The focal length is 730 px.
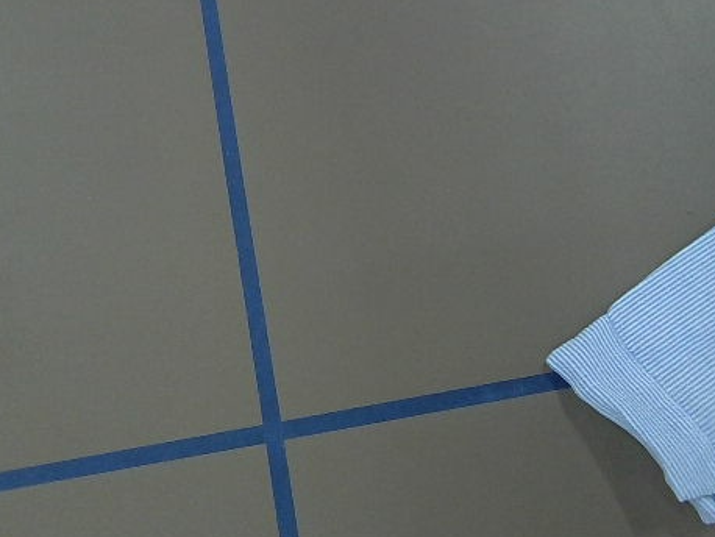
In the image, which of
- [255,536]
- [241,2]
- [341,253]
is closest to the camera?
[255,536]

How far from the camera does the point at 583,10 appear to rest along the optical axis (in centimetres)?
45.0

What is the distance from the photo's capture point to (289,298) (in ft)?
1.35

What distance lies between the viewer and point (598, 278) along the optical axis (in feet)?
1.36

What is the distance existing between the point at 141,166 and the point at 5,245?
0.295 feet

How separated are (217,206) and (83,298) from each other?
0.302 ft

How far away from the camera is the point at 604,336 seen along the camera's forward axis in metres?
0.40

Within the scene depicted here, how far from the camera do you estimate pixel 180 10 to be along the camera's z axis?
448 mm

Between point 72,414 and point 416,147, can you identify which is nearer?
point 72,414

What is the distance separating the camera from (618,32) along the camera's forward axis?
1.468 feet

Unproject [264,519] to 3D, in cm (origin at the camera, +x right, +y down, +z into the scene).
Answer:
(-4.9, 13.2, 38.6)

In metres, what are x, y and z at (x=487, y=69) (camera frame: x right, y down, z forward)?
(0.079, -0.121, 0.441)

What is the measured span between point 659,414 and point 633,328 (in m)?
0.05

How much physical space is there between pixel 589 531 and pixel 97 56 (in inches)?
15.45

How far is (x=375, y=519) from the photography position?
0.39m

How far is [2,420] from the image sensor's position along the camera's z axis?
39.5cm

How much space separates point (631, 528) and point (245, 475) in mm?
205

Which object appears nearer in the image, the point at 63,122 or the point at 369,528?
the point at 369,528

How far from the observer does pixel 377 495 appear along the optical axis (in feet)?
1.28

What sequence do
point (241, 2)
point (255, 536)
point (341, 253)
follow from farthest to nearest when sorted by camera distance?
point (241, 2) > point (341, 253) > point (255, 536)

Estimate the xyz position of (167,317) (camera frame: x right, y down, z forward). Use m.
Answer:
(-0.107, 0.028, 0.407)

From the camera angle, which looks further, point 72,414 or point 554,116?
point 554,116

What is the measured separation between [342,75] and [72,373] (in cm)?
23.4
